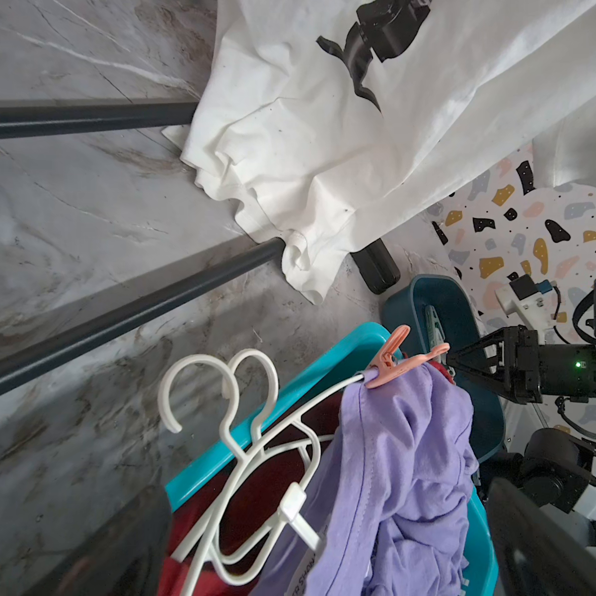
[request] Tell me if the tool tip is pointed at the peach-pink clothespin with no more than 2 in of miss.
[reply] No.
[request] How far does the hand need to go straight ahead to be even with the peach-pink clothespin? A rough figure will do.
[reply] 6 in.
